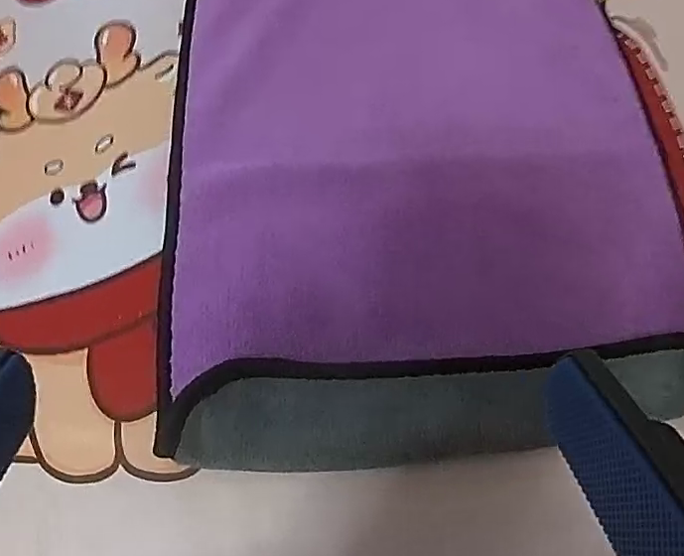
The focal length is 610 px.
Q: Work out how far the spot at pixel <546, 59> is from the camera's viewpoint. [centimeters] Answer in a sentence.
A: In camera coordinates, the spot at pixel <546, 59> has a depth of 35.3 cm.
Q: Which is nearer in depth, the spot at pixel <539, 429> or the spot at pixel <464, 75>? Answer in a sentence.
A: In this photo, of the spot at pixel <539, 429> and the spot at pixel <464, 75>, the one closer to the camera is the spot at pixel <539, 429>.
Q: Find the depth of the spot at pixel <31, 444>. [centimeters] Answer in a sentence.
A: The camera sees the spot at pixel <31, 444> at a depth of 26.7 cm.
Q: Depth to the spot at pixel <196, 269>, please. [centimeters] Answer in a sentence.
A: The spot at pixel <196, 269> is at a depth of 29.7 cm.
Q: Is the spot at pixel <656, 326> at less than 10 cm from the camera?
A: no
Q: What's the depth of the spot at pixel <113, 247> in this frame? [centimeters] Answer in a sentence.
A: The spot at pixel <113, 247> appears at a camera distance of 30.2 cm.
